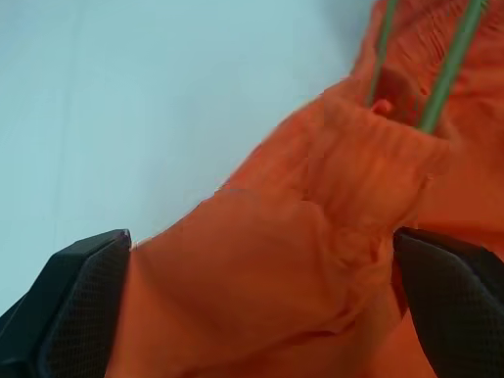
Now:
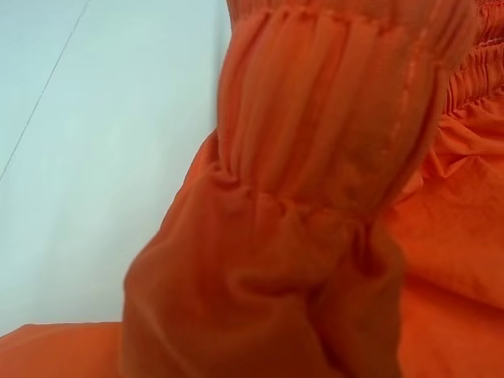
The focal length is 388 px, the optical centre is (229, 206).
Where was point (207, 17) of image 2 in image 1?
[205, 26]
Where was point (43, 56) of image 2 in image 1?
[58, 113]
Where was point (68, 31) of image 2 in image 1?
[74, 81]
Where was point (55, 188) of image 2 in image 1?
hidden
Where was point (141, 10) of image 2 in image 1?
[137, 38]
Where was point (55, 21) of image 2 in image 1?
[58, 73]
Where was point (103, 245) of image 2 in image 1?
hidden
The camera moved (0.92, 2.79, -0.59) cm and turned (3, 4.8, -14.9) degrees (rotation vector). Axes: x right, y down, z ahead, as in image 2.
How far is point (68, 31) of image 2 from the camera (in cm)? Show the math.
In image 1: (74, 81)
Lens distortion: small
With the camera's turn undone = (74, 81) rotated by (-3, -4.8, 14.9) degrees = (75, 59)
Parallax in y = 59 - 31 = 28 px
Pixels from centre = 59 - 206 = -147 px
Depth = (focal length · move down - pixels from centre · move ahead) / parallax = (388 · 2.79 - (-147) · (-0.59)) / 28 = (1082.52 - 86.73) / 28 = 995.79 / 28 = 35.6 cm
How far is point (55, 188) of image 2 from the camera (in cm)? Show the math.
In image 1: hidden, so can't triangulate
Depth ≈ 25.3 cm
